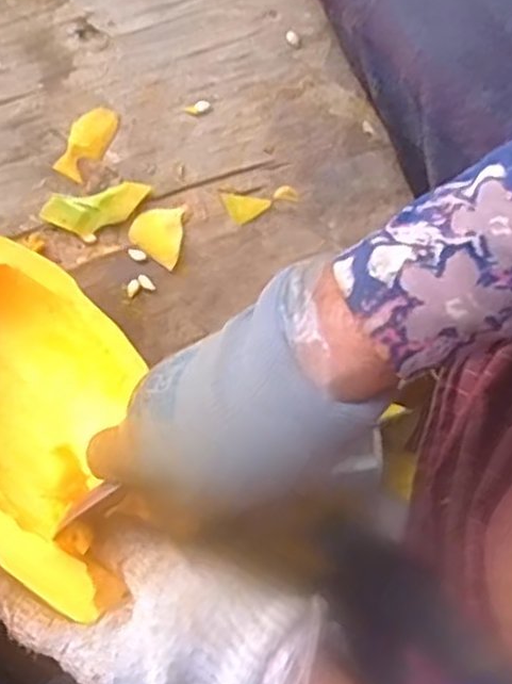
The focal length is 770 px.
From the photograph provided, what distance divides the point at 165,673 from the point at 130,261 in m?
0.23

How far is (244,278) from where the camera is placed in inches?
17.79

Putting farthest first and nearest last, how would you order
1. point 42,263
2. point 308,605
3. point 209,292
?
point 209,292, point 42,263, point 308,605

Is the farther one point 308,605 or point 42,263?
point 42,263

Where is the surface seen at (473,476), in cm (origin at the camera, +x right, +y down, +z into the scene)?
(9.9, 6.2, 36.0)

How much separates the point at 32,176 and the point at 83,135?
0.04 meters

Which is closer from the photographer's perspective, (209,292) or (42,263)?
(42,263)

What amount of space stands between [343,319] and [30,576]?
0.19m

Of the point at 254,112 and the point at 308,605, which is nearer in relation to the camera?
the point at 308,605

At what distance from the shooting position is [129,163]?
0.47 m

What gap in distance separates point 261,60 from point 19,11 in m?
0.16

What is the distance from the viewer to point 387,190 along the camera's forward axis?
1.523 feet

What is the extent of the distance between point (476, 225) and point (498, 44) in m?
0.20

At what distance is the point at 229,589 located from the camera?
13.10 inches

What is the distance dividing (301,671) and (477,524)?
0.10 m

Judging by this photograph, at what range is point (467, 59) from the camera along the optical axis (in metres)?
0.42

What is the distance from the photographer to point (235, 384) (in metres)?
0.29

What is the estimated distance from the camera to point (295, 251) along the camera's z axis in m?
0.46

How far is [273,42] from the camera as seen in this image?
481 mm

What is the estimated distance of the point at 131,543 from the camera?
0.35 m

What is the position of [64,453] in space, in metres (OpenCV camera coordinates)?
(-0.093, 0.054, 0.369)

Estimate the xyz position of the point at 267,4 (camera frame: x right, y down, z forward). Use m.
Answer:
(0.007, -0.212, 0.486)

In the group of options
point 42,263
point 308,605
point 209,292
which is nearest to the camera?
point 308,605
